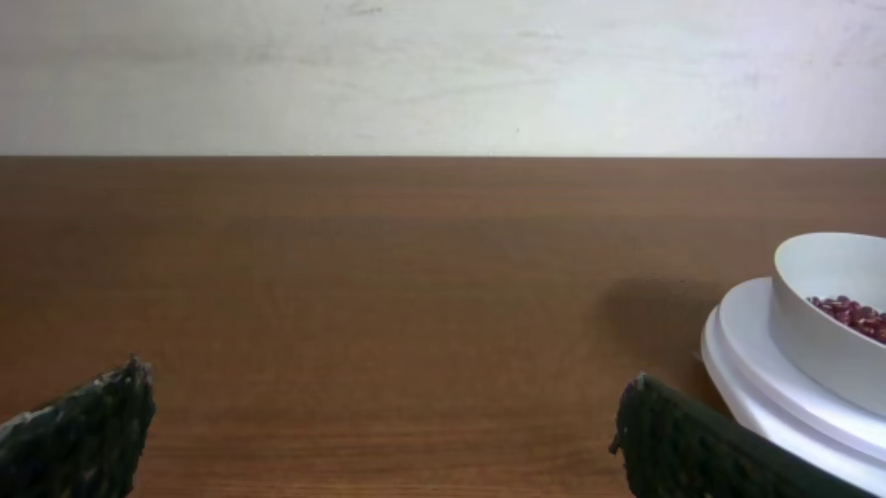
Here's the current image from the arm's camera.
The scale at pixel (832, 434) sits 27.6 cm from the gripper's fingertips.
The lateral shift required before the jaws line up with the bowl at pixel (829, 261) is 27.0 cm to the right.
The forward offset of the bowl from the gripper's fingertips along the gripper's axis is 19.4 cm.
